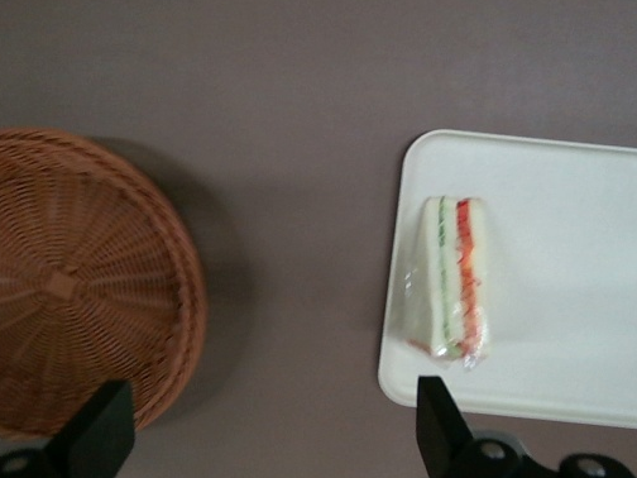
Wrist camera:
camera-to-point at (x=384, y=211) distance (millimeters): 452
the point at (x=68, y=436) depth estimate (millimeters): 116
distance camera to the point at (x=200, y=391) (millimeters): 506
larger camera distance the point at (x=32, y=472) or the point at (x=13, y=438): point at (x=13, y=438)
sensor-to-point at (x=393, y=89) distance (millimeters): 426
